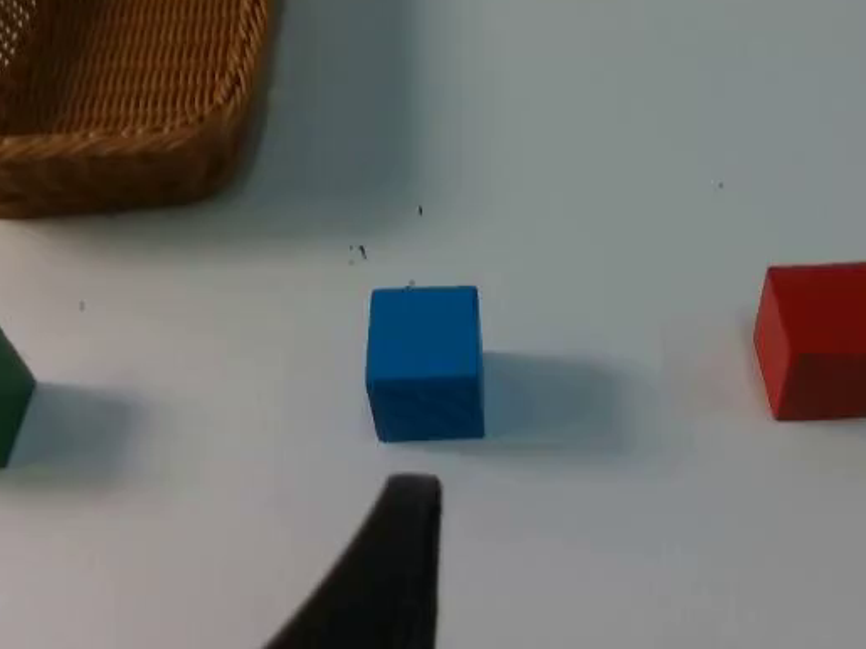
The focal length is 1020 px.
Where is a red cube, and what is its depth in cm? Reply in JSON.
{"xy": [831, 342], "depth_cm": 42.7}
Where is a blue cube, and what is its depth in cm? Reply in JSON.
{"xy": [424, 342], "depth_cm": 44.1}
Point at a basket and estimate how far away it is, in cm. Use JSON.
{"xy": [106, 2], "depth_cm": 71.1}
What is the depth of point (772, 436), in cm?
45.7
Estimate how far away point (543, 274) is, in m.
0.530
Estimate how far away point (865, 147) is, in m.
0.578
